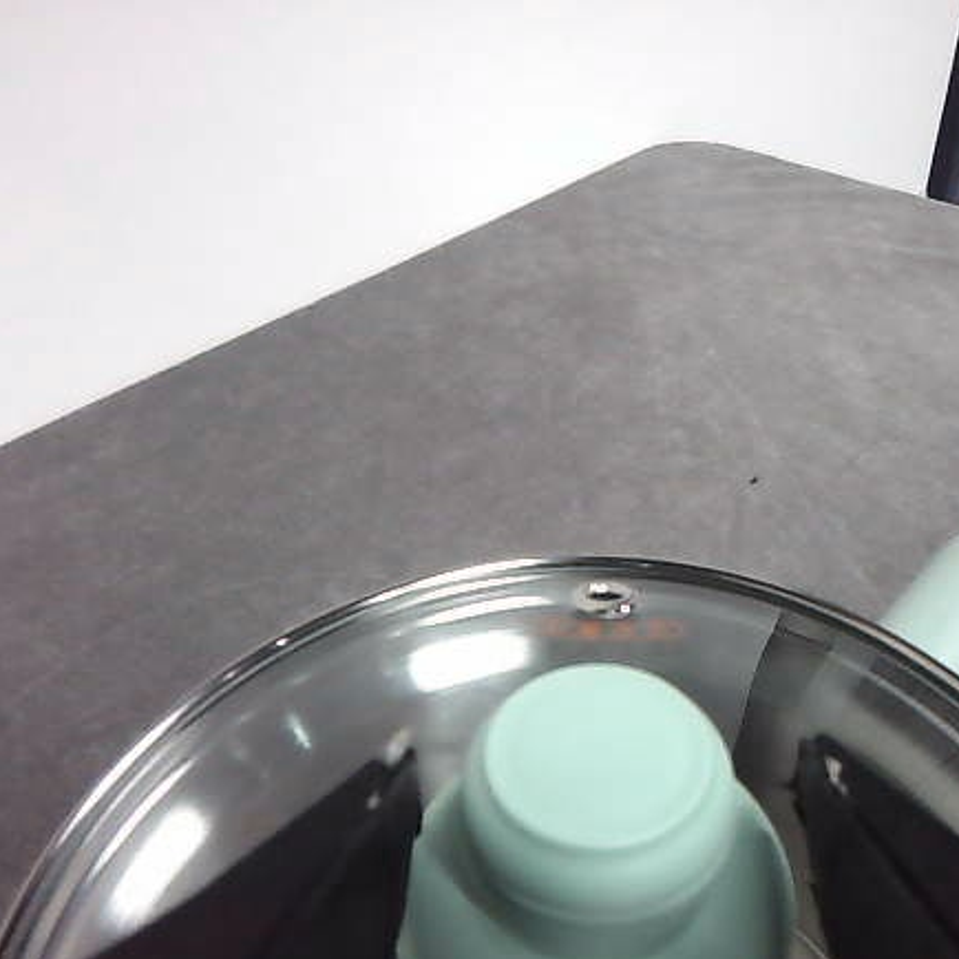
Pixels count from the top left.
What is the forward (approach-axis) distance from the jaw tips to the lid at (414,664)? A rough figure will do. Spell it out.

Sixty millimetres

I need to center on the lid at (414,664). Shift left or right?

Left

